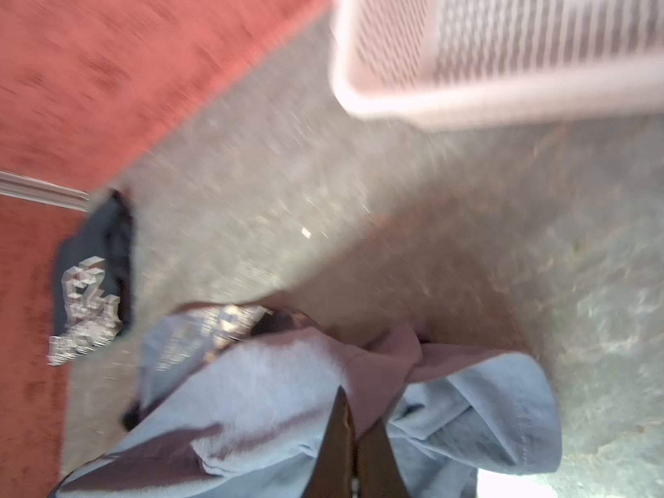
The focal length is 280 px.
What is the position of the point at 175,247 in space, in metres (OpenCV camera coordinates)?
(-0.260, -0.003, 0.488)

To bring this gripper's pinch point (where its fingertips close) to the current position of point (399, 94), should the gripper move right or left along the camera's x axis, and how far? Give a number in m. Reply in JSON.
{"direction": "right", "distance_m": 0.041}

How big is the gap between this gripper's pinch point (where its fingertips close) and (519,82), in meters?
0.175

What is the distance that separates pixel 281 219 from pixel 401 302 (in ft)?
0.605

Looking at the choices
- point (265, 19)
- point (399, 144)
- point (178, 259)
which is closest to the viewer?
point (399, 144)

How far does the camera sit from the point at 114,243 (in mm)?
560

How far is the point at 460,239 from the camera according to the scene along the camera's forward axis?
0.242 m

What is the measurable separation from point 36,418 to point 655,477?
960 millimetres

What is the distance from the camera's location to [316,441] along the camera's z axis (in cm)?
20.5

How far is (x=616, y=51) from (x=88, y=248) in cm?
82.9

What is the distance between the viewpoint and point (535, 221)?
0.697 ft

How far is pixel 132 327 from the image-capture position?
1.737ft

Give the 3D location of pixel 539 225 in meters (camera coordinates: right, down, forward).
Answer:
(0.165, -0.017, 0.211)

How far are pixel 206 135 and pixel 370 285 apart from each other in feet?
1.262

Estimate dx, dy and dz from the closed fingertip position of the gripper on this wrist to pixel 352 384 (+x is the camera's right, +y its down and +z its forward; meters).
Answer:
(0.002, -0.007, -0.004)

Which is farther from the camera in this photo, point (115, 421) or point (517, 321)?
point (115, 421)

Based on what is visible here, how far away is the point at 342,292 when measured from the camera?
30.2 centimetres

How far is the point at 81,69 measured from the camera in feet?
1.477

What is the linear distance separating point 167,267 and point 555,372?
21.06 inches

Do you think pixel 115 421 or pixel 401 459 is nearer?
pixel 401 459

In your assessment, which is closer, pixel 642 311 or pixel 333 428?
pixel 333 428

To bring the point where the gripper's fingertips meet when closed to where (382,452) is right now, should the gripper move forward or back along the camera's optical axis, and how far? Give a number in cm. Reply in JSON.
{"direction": "back", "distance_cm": 2.9}

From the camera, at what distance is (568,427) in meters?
0.188

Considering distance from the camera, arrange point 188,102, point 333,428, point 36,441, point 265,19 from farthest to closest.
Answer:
point 36,441
point 188,102
point 265,19
point 333,428

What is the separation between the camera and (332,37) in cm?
35.6

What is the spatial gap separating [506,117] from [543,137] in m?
0.033

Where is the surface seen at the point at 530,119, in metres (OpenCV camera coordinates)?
(0.167, -0.102, 0.222)
